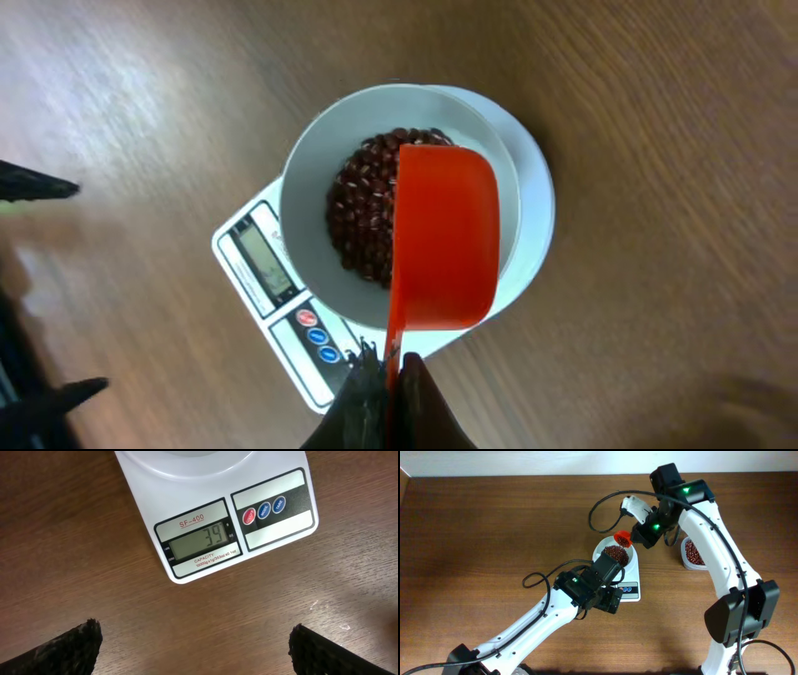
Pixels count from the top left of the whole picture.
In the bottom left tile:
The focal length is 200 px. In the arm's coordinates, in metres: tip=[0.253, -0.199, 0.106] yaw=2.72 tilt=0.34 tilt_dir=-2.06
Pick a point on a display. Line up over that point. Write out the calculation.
Display: pixel (199, 545)
Where the gripper would land: (195, 583)
Gap right in the picture ~ 0.002 m
Gap up in the picture ~ 0.039 m
Picture right, in the arm's axes = (cos(yaw), sin(yaw)) = (cos(2.72), sin(2.72)) = (-0.912, 0.409)
Picture up, in the arm's axes = (-sin(yaw), cos(yaw)) = (-0.409, -0.912)
Move = gap right * picture right + gap up * picture up = 0.002 * (-0.912, 0.409) + 0.039 * (-0.409, -0.912) = (-0.018, -0.035) m
Target = tip + move = (0.253, -0.199) + (-0.018, -0.035) = (0.235, -0.234) m
Distance to move = sqrt((-0.018)**2 + (-0.035)**2) = 0.039 m
Lined up already (within 0.02 m)? 0.039 >= 0.02, so no
